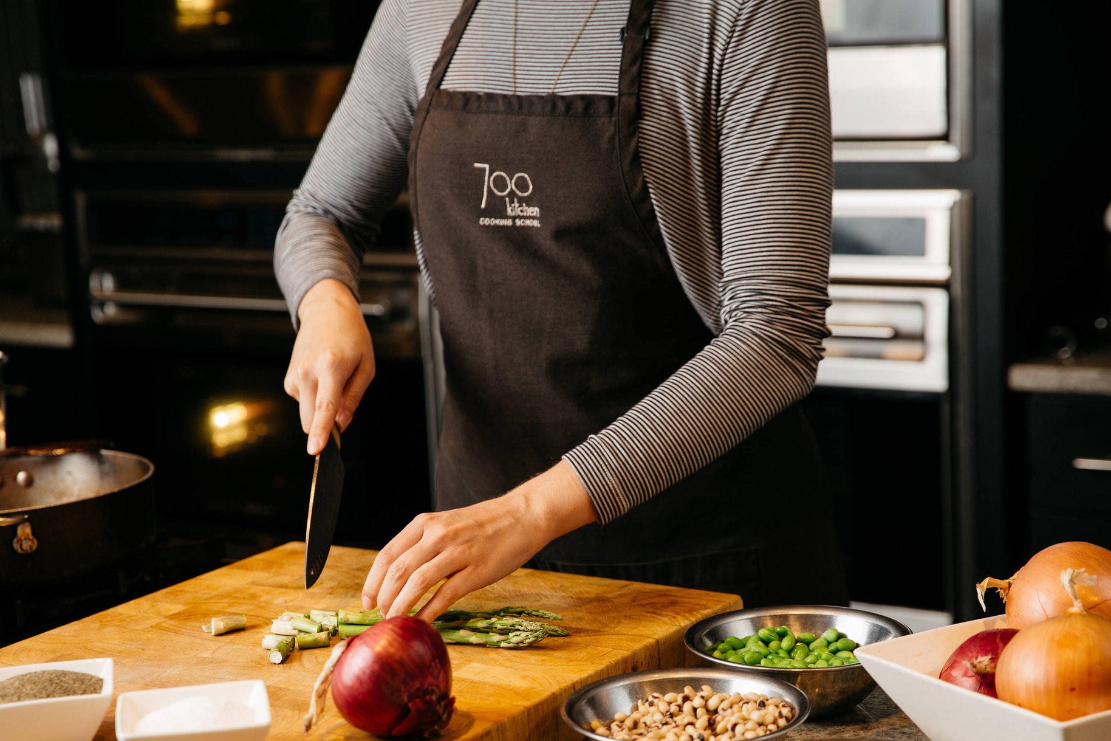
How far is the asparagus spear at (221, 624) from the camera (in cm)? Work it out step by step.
Endpoints: (202, 628), (246, 619)
Actual span ≈ 4.6 cm
Apparent span = √((246 − 202)² + (628 − 619)²) = 45 px
Focal length ≈ 1270 px
Distance = focal length × actual span / apparent span = 1270 × 4.6 / 45 = 129.8 cm
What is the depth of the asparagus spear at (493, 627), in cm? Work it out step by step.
Endpoints: (432, 623), (561, 627)
Actual span ≈ 12.6 cm
Apparent span = √((561 − 432)² + (627 − 623)²) = 129 px
Distance = focal length × actual span / apparent span = 1270 × 12.6 / 129 = 124.0 cm
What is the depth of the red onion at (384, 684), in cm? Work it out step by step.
Endpoints: (331, 677), (451, 677)
Actual span ≈ 9.4 cm
Apparent span = 451 − 331 = 120 px
Distance = focal length × actual span / apparent span = 1270 × 9.4 / 120 = 99.5 cm
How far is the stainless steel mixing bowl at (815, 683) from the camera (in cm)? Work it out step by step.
Endpoints: (705, 619), (863, 700)
Actual span ≈ 15.9 cm
Apparent span = √((863 − 705)² + (700 − 619)²) = 178 px
Distance = focal length × actual span / apparent span = 1270 × 15.9 / 178 = 113.4 cm
